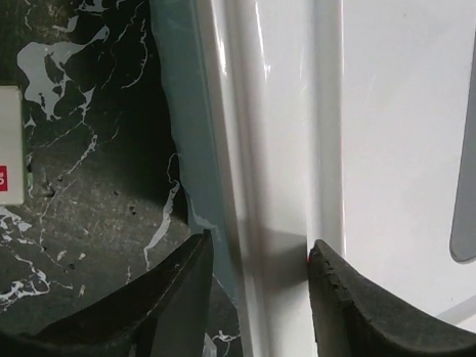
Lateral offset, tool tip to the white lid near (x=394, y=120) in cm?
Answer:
right by 4.6 cm
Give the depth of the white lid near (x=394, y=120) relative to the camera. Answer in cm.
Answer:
~14.7 cm
